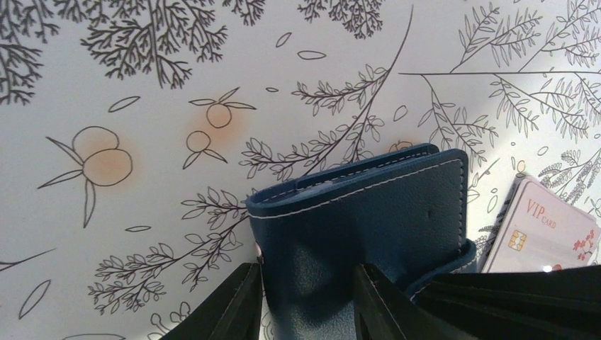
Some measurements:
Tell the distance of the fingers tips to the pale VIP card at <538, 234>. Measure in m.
Around 0.132 m
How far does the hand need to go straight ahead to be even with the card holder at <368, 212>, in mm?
Around 5 mm
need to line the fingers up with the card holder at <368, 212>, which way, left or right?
Right
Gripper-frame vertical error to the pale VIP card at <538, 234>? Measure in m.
0.023 m down
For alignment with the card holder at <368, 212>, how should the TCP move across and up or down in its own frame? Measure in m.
0.018 m right, 0.022 m up
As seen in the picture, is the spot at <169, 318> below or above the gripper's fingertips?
Below
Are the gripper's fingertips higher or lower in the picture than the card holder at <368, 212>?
Lower
